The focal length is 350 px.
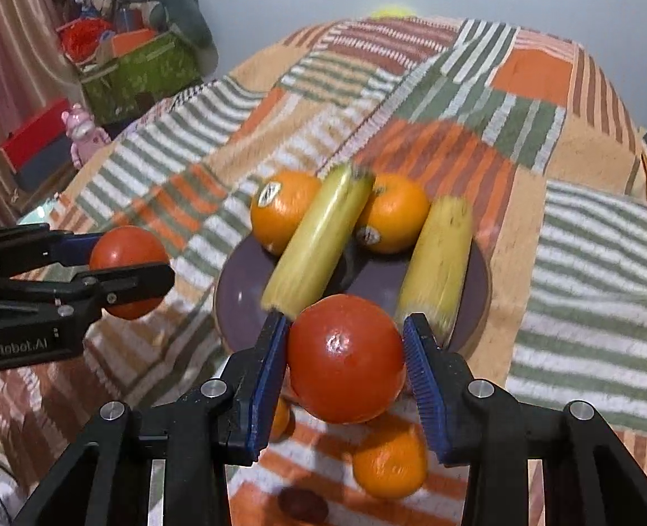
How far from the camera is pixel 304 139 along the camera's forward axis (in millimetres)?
342

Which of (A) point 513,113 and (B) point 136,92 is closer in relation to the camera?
(A) point 513,113

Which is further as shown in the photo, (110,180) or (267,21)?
(267,21)

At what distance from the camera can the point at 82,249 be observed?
16.8 centimetres

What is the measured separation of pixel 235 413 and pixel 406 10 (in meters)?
1.359

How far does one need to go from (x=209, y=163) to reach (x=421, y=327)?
0.318 meters

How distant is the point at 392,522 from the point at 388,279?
16.2 centimetres

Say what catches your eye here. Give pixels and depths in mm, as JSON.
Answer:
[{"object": "dark plum", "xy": [303, 503], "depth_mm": 143}]

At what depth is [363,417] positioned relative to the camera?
110 mm

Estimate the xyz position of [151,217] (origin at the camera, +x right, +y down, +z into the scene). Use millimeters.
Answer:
(-178, -45, 325)

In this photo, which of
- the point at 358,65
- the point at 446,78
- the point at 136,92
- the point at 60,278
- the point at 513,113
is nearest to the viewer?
the point at 60,278

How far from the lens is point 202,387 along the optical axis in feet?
0.262

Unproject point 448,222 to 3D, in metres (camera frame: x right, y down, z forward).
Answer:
(0.079, -0.025, 0.209)

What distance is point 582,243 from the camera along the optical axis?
0.750 feet

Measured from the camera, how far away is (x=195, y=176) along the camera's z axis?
1.138 ft

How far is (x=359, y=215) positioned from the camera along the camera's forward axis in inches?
9.36

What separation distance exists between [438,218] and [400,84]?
264 mm

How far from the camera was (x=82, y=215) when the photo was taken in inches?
13.81
